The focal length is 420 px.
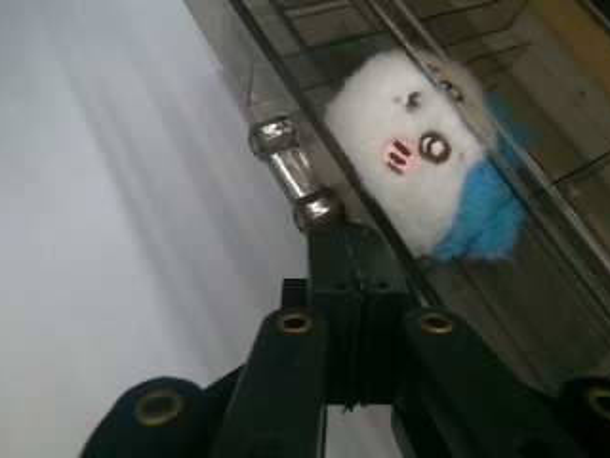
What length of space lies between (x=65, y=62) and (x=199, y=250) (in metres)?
0.127

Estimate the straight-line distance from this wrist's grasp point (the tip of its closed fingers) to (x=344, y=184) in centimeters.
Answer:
2.1

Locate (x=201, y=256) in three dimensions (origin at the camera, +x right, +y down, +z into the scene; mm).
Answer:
(-47, 12, 186)

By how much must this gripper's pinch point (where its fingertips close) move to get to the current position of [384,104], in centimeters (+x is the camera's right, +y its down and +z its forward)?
(1.3, -4.3, 0.2)

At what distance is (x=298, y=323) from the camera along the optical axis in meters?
0.073

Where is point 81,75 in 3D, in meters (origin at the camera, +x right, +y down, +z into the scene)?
(-0.116, -0.080, 0.214)

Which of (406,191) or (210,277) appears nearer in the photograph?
(406,191)

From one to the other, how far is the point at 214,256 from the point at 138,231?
0.036m

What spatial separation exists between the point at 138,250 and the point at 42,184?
54 mm

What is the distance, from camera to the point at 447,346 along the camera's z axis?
65 millimetres

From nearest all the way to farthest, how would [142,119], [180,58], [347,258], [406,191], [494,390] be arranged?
[494,390]
[347,258]
[406,191]
[142,119]
[180,58]

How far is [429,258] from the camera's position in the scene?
0.372ft

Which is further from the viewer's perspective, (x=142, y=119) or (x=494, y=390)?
(x=142, y=119)

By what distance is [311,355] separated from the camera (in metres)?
0.063

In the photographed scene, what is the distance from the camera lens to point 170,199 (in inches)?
7.68

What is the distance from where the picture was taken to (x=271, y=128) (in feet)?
0.414

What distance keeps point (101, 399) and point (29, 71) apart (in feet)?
0.545

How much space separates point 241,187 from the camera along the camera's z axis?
0.674ft

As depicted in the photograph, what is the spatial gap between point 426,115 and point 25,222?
0.553 ft

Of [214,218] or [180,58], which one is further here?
[180,58]

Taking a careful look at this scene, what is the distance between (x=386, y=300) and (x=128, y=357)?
12.7 cm

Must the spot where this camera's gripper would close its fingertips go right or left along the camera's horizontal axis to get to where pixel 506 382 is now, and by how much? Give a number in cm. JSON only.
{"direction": "right", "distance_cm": 1.9}

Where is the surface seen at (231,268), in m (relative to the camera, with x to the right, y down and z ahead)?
(-0.033, 0.018, 0.187)

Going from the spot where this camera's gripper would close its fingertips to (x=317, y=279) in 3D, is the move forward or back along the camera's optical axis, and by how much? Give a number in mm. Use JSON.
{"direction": "back", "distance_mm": 31}

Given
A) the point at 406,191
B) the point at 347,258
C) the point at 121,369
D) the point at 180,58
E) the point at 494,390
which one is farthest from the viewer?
the point at 180,58

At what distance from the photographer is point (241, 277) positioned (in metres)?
0.186

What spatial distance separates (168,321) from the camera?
17.2cm
